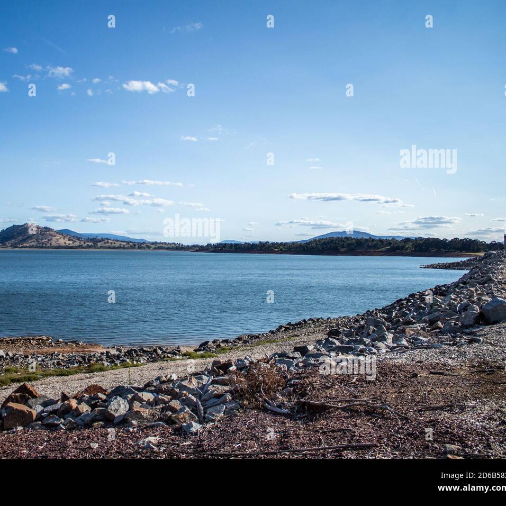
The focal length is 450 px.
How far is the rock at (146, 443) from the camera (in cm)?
620.7
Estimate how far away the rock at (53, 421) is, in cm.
789.5
